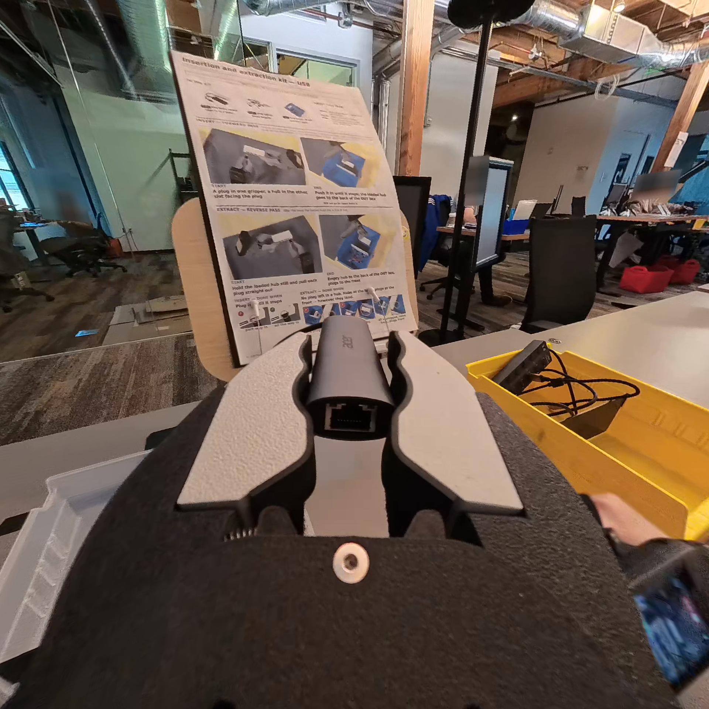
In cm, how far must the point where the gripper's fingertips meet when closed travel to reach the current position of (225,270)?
30.2

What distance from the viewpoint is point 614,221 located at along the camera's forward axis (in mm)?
3416

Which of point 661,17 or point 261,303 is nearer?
point 261,303

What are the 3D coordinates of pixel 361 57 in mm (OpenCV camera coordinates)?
(81, -3334, 3342)

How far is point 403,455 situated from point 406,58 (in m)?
3.423

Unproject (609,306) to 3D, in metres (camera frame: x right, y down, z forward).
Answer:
(2.826, -0.534, 3.297)

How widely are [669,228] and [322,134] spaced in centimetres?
479.9

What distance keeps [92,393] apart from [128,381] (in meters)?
0.186

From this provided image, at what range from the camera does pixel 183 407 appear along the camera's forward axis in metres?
0.540

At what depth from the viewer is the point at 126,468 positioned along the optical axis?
1.023 ft

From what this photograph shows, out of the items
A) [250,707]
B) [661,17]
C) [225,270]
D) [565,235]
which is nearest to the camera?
[250,707]

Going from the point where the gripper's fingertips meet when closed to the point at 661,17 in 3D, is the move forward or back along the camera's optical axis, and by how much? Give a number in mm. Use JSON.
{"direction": "forward", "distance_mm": 3680}

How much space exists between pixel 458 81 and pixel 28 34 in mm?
6064

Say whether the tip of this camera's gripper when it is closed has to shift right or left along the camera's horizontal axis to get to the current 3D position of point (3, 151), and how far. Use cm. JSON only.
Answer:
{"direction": "left", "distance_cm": 573.1}

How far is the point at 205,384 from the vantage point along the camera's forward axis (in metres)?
1.883

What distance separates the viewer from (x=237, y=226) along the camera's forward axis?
379 mm

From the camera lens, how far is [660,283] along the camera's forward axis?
11.990 feet

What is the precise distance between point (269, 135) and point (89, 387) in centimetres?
216.7

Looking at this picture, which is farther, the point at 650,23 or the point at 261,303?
the point at 650,23

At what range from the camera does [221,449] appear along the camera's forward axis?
0.073 m

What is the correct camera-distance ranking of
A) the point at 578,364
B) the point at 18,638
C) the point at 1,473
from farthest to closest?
the point at 578,364 → the point at 1,473 → the point at 18,638

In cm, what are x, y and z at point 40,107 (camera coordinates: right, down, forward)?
(-524.8, -413.0, 497.6)

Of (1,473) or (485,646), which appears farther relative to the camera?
(1,473)

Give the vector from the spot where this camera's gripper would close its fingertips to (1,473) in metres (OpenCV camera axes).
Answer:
(-0.483, 0.172, 0.264)

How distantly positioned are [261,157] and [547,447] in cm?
53.9

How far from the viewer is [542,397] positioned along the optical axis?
1.880 ft

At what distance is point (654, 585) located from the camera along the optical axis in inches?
5.63
